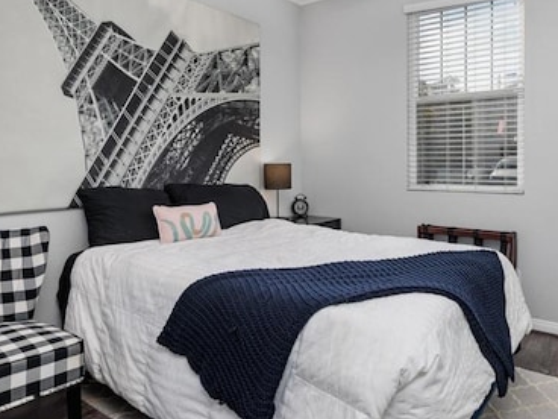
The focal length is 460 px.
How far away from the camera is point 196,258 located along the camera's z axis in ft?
7.43

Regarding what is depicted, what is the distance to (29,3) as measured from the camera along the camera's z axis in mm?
2504

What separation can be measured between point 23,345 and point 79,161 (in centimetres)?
113

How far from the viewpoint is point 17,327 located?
2.22 meters

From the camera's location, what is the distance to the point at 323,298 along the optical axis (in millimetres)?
1568

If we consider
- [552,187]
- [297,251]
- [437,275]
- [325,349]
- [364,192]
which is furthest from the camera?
[364,192]

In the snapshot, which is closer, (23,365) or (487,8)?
(23,365)

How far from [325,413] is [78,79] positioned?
2319mm

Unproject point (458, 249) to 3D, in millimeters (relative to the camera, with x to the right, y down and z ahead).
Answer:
(911, 200, 2284)

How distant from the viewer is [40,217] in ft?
8.80

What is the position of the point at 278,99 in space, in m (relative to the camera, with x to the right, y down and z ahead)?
(0.00, -1.01, 4.14)

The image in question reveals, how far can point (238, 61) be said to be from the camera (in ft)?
12.2

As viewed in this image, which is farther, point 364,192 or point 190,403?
point 364,192

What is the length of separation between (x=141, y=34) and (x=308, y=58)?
68.7 inches

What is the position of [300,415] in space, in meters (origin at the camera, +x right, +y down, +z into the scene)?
(0.07, 0.62, 1.47)

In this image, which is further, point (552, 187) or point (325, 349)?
point (552, 187)

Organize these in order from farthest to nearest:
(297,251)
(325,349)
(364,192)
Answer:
(364,192)
(297,251)
(325,349)

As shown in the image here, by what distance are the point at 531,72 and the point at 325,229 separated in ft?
5.98

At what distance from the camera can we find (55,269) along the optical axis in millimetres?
2770

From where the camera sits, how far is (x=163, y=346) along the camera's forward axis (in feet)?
6.55

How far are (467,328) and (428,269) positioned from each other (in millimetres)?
295

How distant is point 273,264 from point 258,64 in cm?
233

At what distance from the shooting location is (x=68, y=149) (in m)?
2.75
